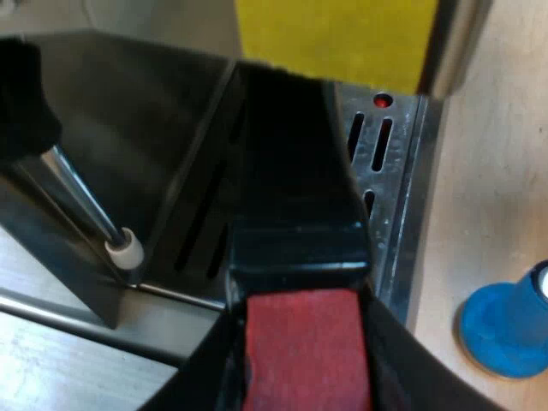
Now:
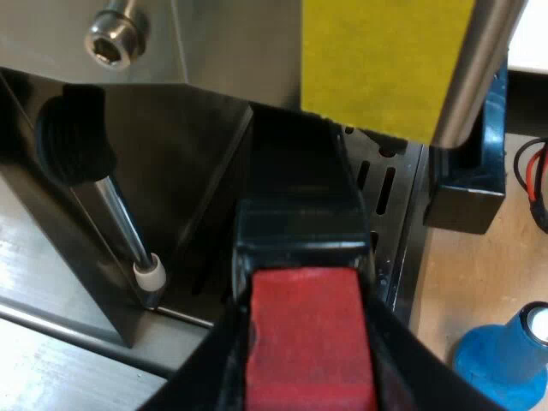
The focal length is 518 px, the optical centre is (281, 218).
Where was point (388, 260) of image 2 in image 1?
[386, 221]
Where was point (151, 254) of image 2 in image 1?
[123, 229]
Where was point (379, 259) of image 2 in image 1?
[377, 222]
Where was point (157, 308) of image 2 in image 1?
[139, 285]
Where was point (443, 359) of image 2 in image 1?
[448, 324]
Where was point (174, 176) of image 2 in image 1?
[146, 142]
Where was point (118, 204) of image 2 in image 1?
[74, 178]
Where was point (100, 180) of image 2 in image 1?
[45, 152]
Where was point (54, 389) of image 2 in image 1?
[35, 376]
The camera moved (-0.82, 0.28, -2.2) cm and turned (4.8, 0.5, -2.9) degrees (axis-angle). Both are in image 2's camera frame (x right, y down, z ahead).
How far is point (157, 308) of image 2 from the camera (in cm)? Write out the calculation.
In image 1: (139, 285)
Lens distortion: small
Corrected for the turn = (139, 285) rotated by (-4.8, -0.5, 2.9) degrees = (128, 322)
Shift in x = 128 - 157 = -29 px
Pixels from centre = 128 - 281 = -153 px
Depth = (focal length * move right - pixels from centre * move ahead) / shift = (518 * (-0.82) - (-153) * (-2.2)) / (-29) = (-424.76 - 336.6) / (-29) = -761.36 / (-29) = 26.3 cm
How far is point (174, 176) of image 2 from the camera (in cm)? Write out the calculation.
In image 1: (146, 142)
Lens distortion: small
Corrected for the turn = (146, 142) rotated by (-4.8, -0.5, 2.9) degrees = (145, 179)
Shift in x = 145 - 174 = -29 px
Pixels from centre = 145 - 281 = -136 px
Depth = (focal length * move right - pixels from centre * move ahead) / shift = (518 * (-0.82) - (-136) * (-2.2)) / (-29) = (-424.76 - 299.2) / (-29) = -723.96 / (-29) = 25.0 cm
